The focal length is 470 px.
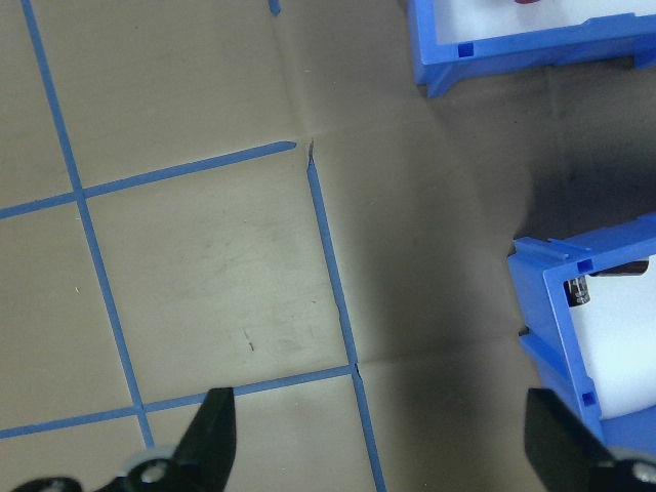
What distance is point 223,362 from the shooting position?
50.5cm

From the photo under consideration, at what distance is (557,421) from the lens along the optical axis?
0.390 feet

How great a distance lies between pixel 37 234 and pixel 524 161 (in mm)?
503

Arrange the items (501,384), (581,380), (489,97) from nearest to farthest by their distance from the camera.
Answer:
(581,380)
(489,97)
(501,384)

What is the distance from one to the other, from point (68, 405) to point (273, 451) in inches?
9.21

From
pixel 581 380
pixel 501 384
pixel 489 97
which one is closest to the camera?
pixel 581 380

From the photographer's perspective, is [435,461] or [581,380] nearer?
[581,380]

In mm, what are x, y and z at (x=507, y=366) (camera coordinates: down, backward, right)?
(122, -483, 179)

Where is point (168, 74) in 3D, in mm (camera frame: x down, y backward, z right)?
(-170, -469, -162)

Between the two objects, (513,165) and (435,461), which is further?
(435,461)

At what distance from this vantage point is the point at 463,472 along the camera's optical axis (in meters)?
0.501

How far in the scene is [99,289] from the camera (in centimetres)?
50.4

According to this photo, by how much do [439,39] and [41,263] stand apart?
18.27 inches

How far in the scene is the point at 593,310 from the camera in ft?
1.513

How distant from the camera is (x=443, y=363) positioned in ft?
1.599

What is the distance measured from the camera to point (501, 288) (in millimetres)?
472

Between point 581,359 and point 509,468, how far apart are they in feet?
0.713

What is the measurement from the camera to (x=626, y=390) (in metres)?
0.467

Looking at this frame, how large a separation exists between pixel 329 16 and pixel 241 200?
7.71 inches

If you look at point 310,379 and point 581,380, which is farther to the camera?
point 310,379

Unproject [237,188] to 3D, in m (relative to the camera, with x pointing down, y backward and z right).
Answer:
(-0.059, -0.479, -0.096)

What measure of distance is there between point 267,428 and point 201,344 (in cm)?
11.5

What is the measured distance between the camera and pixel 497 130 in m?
0.453
